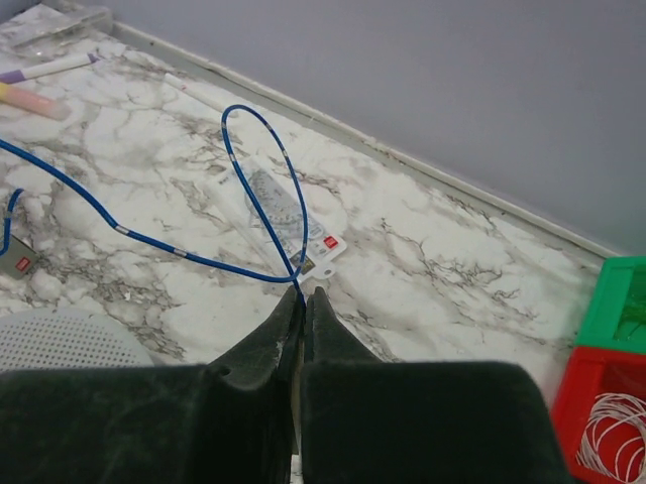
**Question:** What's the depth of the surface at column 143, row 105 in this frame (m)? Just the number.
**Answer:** 0.532

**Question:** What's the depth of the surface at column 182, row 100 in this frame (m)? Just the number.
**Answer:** 0.542

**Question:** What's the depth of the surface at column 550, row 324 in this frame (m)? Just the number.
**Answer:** 0.422

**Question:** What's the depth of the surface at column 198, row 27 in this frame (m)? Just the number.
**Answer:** 0.555

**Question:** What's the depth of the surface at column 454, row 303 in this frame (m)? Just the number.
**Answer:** 0.425

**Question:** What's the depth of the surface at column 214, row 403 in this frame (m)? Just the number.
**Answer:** 0.037

